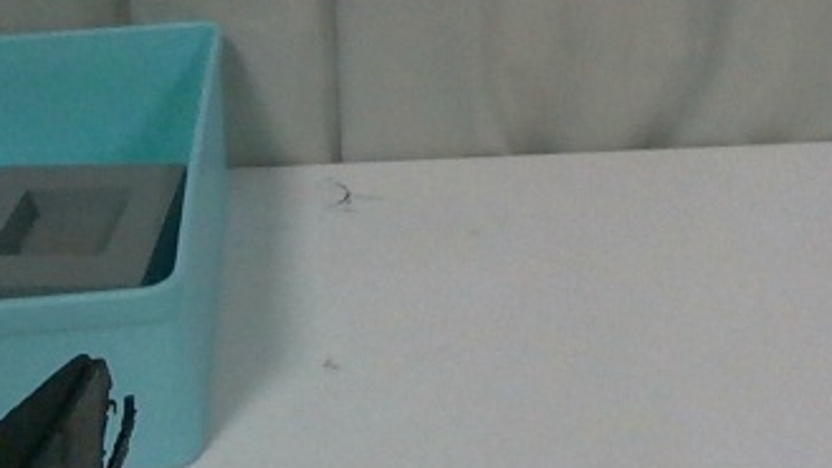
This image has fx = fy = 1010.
Question: side-to-side offset of the square-recess cube at (54, 228) from fingertips
In centimetres, please. Leave out the unit. Positive means right.
Answer: -16.1

Question: What forward advance puts the fingertips level with the square-recess cube at (54, 228) (centimetres)? Leave out the unit.
Answer: 28.9

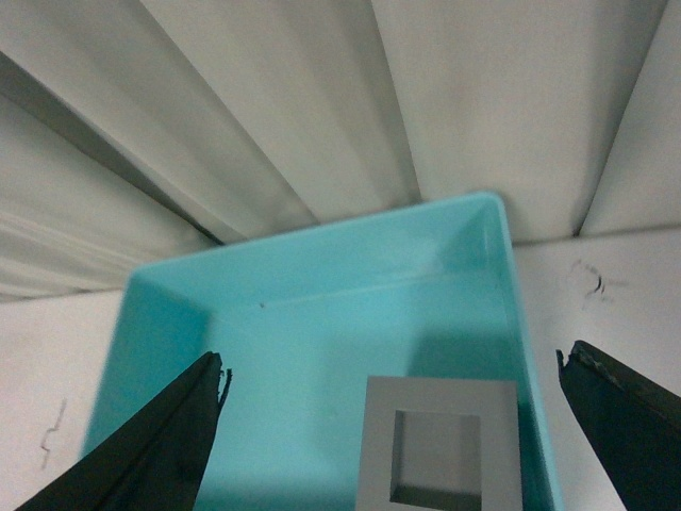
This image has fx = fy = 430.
Question: side-to-side offset of the blue box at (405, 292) from fingertips
In centimetres, please. Leave out the unit. Use signs: + is right.
Answer: 4.8

Question: What forward advance puts the fingertips level with the blue box (centimetres)? Leave out the unit.
Answer: 23.7

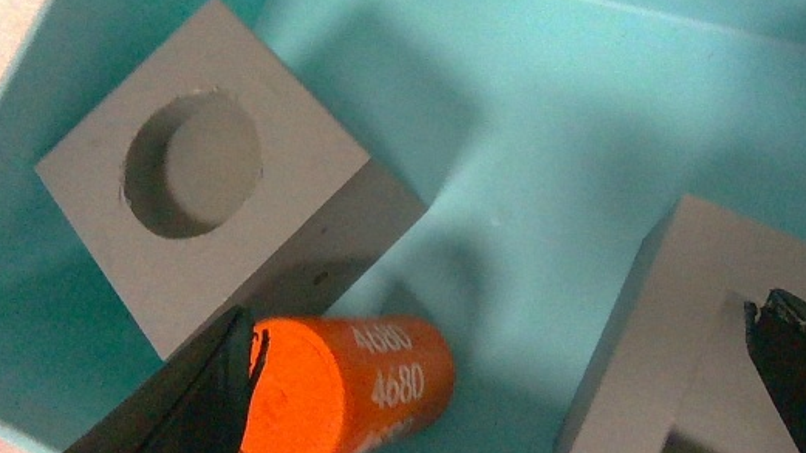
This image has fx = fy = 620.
Question: side-to-side offset of the blue box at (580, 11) from fingertips
In centimetres, please. Leave out the unit. Use signs: + is right.
Answer: 6.0

Question: What forward advance puts the fingertips level with the blue box (centimetres)? Leave out the unit.
Answer: 20.5

